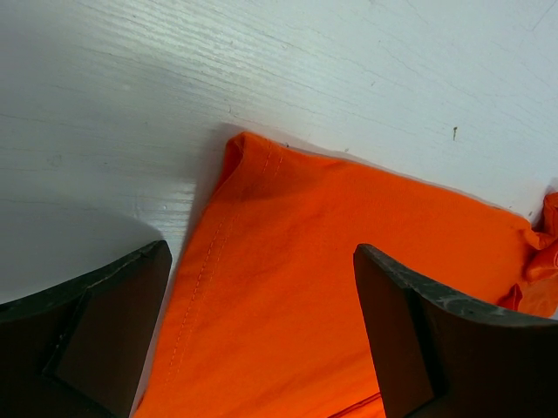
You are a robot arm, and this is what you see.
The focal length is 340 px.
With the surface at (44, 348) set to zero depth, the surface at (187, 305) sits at 99 millimetres.
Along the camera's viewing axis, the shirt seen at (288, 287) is 204 millimetres out.
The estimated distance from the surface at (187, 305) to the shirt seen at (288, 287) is 62 millimetres.
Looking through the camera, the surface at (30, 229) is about 120 millimetres away.
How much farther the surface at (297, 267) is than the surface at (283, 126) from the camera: 47 millimetres.
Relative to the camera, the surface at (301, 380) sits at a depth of 267 millimetres.
